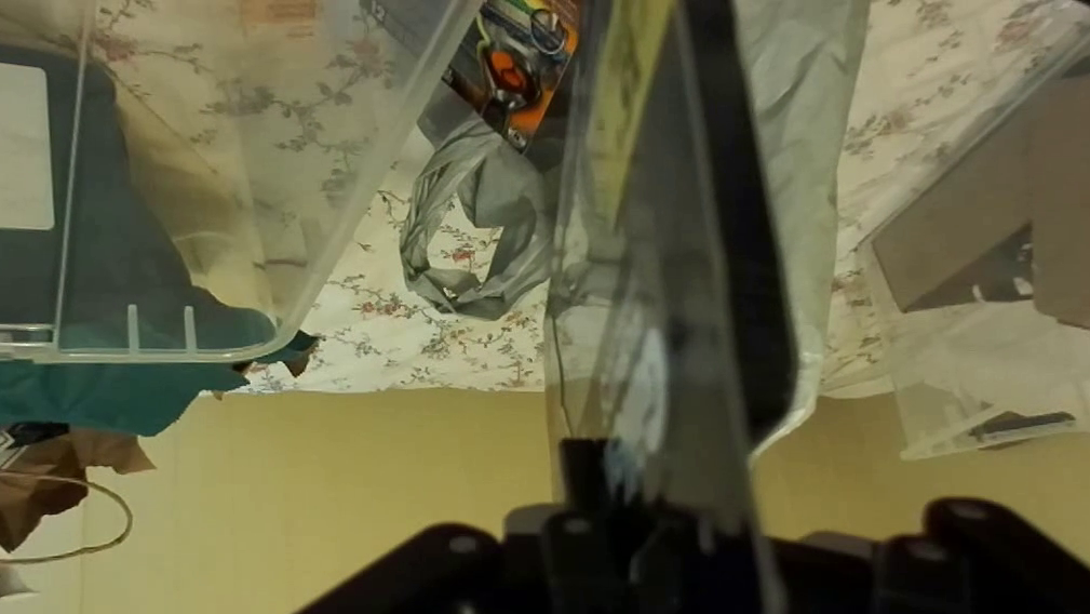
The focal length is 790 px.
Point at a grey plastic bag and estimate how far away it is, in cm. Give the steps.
Pixel: (476, 169)
Edge pixels: (420, 295), (533, 165)
Apparent size = √((533 - 420)² + (295 - 165)²) = 172 px
Real size ≈ 11.5 cm
Depth = focal length · real size / apparent size = 790 · 11.5 / 172 = 52.8 cm
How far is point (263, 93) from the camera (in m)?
0.609
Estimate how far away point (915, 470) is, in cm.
133.1
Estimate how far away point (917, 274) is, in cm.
91.6
